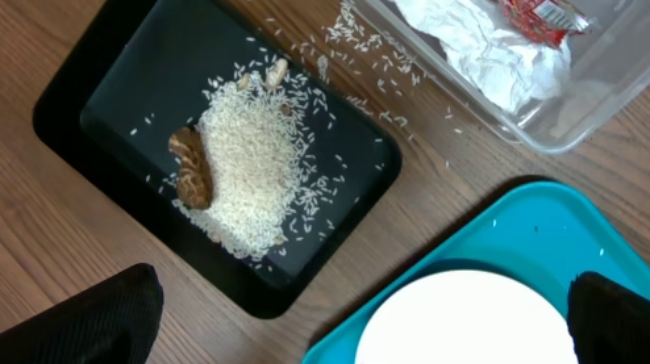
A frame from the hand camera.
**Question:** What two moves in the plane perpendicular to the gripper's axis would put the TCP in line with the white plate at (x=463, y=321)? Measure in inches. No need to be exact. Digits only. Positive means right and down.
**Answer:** 3, 9

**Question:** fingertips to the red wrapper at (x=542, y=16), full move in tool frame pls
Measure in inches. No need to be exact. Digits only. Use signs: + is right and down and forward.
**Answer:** 5, -1, 9

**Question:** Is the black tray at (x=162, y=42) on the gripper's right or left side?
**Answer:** left

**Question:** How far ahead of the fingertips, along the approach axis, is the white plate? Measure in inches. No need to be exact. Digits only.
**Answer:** 7

